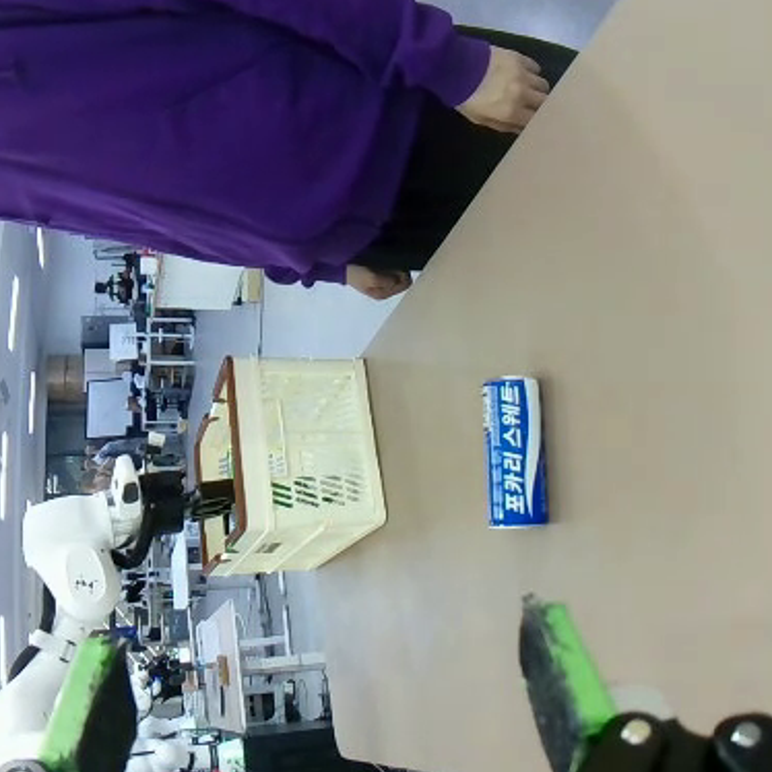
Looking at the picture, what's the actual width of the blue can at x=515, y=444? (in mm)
45 mm.

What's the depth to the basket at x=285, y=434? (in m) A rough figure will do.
0.83 m.

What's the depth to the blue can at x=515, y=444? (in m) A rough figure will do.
0.58 m.

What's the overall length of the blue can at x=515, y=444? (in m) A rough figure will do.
0.12 m.

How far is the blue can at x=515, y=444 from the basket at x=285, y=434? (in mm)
317 mm.

